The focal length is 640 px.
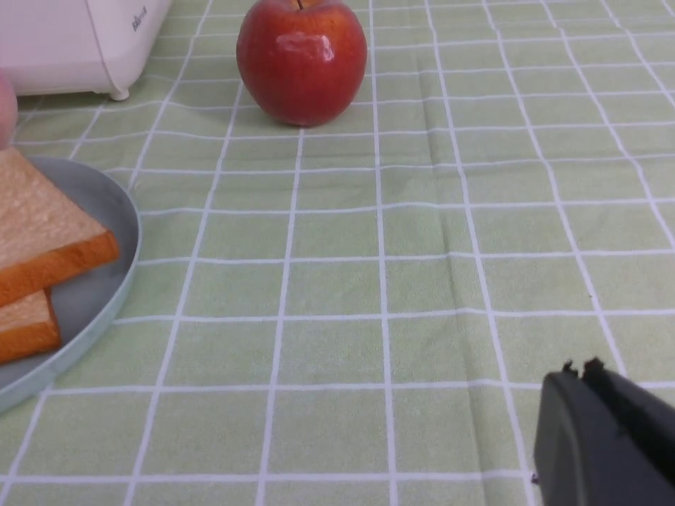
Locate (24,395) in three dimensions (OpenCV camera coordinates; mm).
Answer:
(-126, 57, 256)

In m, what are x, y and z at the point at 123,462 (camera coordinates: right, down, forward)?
(-0.081, 0.080, 0.241)

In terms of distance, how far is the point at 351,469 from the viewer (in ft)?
0.772

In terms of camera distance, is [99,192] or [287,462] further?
[99,192]

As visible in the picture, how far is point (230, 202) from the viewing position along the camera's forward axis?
361 millimetres

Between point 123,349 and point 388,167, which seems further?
point 388,167

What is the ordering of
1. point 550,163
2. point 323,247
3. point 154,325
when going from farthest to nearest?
point 550,163, point 323,247, point 154,325

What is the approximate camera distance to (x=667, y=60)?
46.1 cm

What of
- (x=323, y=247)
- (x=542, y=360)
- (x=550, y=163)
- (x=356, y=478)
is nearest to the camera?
(x=356, y=478)

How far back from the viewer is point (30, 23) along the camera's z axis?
1.291ft

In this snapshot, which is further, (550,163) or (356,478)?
(550,163)

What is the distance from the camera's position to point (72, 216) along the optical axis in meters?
0.297

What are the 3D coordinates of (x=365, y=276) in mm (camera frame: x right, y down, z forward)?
(14, 12, 311)

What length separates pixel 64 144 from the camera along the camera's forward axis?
16.47 inches

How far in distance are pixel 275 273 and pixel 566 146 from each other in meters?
0.197

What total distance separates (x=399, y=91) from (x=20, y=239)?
27.0 cm

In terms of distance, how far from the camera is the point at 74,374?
27.3 centimetres

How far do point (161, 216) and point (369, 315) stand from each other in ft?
0.447

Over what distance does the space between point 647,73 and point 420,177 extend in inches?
7.98

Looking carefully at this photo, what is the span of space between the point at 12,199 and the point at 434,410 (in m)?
0.223

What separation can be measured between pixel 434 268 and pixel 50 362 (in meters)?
0.176

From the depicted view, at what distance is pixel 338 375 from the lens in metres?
0.267

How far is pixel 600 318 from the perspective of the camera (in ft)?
0.933
